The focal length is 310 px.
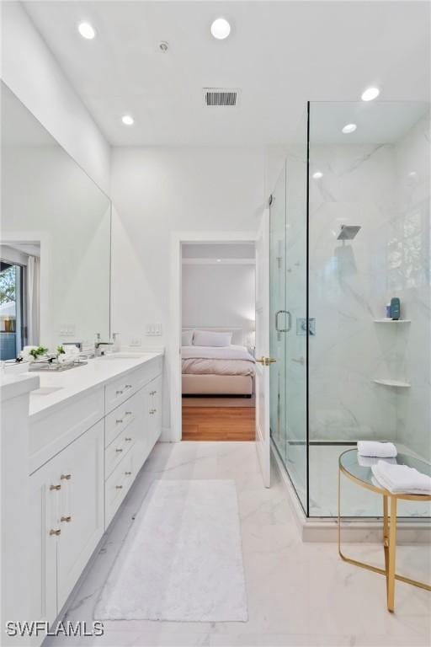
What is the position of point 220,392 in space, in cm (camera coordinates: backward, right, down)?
(-457, 7, 102)

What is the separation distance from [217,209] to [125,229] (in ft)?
3.05

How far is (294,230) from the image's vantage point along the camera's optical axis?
2.18 meters

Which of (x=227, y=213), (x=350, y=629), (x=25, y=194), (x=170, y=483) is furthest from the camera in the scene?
(x=227, y=213)

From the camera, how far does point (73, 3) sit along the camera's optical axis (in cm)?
169

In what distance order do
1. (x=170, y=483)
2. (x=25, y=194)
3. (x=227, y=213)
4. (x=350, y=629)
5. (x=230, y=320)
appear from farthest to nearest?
(x=230, y=320) > (x=227, y=213) > (x=170, y=483) > (x=25, y=194) > (x=350, y=629)

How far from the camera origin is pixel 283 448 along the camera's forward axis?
2.50m

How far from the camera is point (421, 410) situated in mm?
2387

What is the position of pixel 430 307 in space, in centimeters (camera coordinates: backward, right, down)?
(-229, 160, -12)

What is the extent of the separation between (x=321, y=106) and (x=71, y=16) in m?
1.54

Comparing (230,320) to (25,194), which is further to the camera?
(230,320)

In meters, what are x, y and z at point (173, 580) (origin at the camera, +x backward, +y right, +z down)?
(-1.38, -0.19, 1.14)

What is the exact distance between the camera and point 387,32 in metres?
1.83

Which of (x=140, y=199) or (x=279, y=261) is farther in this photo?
(x=140, y=199)

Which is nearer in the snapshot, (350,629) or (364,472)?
(350,629)

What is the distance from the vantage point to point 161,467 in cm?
250

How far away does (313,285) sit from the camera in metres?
2.21

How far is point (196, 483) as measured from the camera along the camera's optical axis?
2.24 m

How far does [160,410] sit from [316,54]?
2.98 meters

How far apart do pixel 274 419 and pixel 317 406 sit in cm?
39

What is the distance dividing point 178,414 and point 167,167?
2.44 metres

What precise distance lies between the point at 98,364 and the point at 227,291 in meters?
4.96

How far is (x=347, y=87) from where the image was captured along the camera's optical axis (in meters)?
2.25
